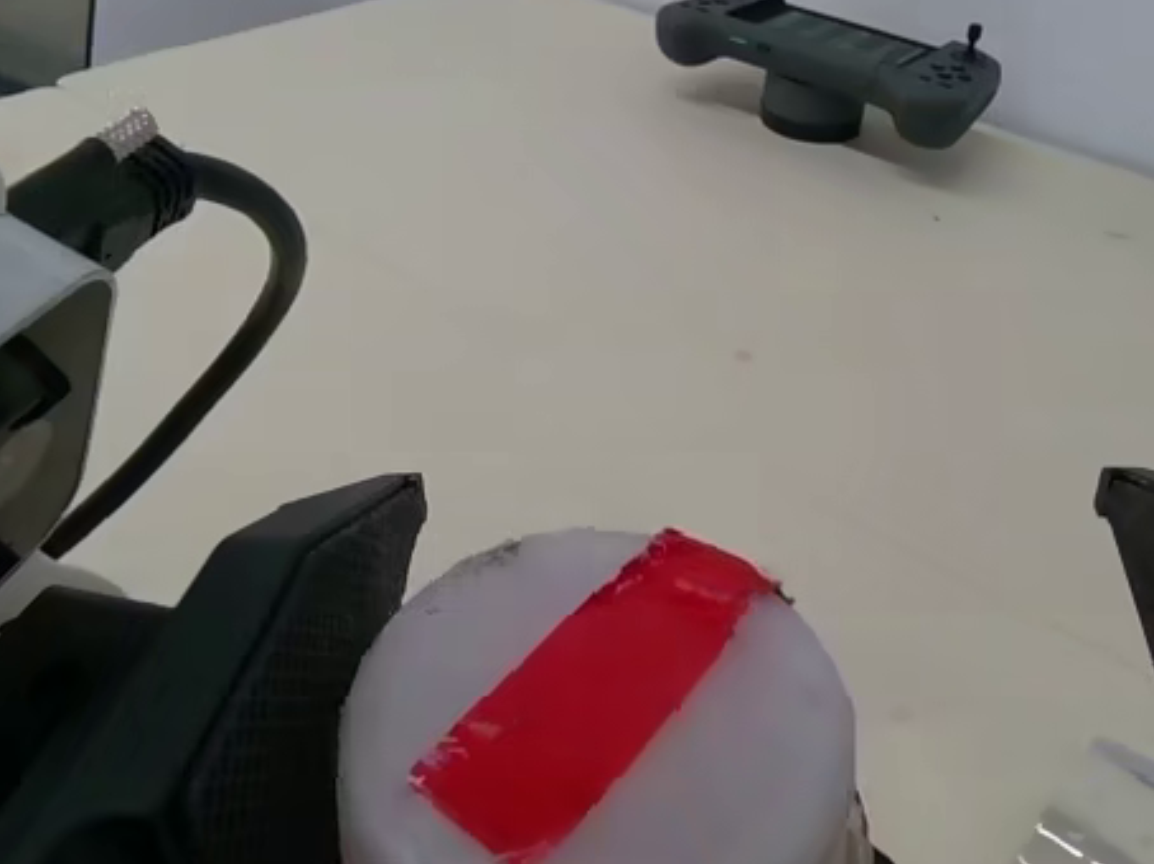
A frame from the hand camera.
the red label strip located at x=532, y=756 - width - 1.1 centimeters
est. length of the red label strip located at x=532, y=756 - 2.8 centimeters
the red label strip located at x=532, y=756 observed depth - 6.7 centimeters
